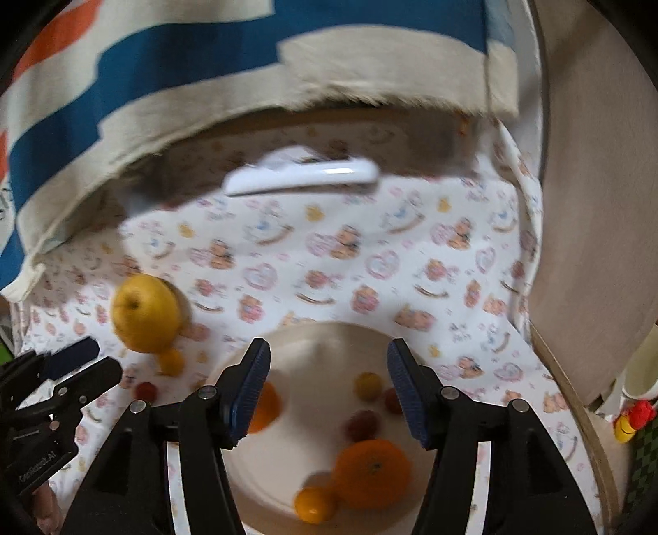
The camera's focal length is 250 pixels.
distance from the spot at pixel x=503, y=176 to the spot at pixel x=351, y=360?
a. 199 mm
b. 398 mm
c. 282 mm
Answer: c
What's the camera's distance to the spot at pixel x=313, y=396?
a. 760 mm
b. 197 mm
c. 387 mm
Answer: b
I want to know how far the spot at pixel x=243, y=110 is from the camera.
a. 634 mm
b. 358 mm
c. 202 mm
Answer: c
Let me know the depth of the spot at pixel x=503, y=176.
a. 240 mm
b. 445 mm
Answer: a
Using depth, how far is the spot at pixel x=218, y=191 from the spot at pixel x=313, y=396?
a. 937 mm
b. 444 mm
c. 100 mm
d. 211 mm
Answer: d
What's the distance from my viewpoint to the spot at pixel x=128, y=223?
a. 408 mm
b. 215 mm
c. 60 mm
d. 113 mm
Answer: b
